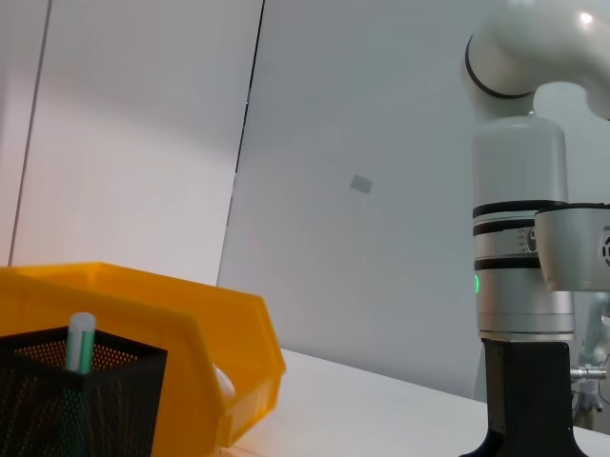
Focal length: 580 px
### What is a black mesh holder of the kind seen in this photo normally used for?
Holding pens and stationery

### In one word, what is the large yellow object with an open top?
Bin

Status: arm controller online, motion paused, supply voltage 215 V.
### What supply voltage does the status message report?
The reported supply voltage is 215 V.

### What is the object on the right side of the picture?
It is a white and silver robotic arm.

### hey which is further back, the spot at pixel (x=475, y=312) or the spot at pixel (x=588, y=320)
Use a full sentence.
Looking at the spot at pixel (x=475, y=312) and the spot at pixel (x=588, y=320), the one further back is the spot at pixel (x=588, y=320).

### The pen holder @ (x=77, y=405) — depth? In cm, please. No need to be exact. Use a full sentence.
From the viewpoint of this photo, the pen holder @ (x=77, y=405) is 29 centimeters away.

